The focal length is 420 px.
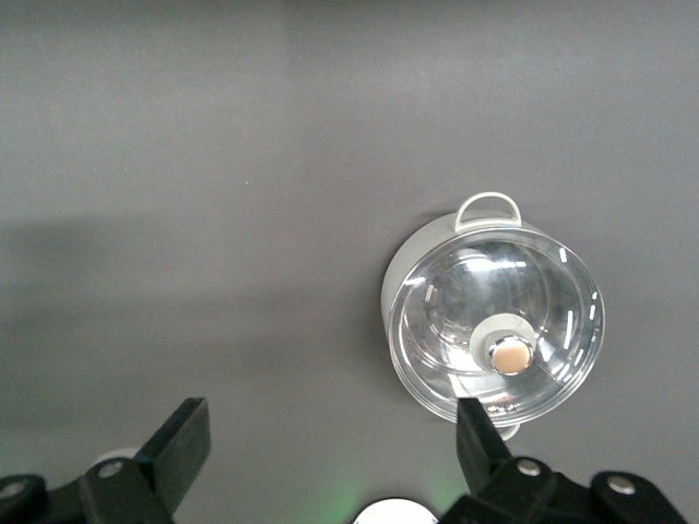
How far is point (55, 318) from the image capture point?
627 mm

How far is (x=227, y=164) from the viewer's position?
22.28 inches

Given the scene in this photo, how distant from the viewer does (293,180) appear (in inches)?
22.40

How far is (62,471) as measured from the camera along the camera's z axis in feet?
2.273

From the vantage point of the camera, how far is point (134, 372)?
0.646 meters

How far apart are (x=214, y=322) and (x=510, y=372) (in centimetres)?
41.4

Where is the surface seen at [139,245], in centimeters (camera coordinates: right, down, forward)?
(-30.2, -2.6, 59.6)

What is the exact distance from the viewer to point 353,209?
22.70 inches

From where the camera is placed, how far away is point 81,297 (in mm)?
617

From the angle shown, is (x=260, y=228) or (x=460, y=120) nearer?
(x=460, y=120)

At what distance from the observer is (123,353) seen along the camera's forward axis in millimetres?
638

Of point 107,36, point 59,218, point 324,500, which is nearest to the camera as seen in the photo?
point 107,36

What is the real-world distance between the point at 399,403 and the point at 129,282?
0.439m

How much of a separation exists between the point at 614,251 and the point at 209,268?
568 millimetres

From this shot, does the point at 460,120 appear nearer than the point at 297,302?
Yes

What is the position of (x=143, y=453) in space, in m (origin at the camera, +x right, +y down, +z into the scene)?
(-0.058, 0.053, 0.117)

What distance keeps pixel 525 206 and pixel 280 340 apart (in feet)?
1.296

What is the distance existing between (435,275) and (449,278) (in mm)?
24

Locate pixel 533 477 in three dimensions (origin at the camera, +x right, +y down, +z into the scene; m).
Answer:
(0.043, 0.051, 0.100)

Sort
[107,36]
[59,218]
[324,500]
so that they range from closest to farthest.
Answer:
[107,36], [59,218], [324,500]

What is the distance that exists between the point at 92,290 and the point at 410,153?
19.56 inches

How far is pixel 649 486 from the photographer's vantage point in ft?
0.313

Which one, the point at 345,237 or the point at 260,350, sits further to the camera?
the point at 260,350
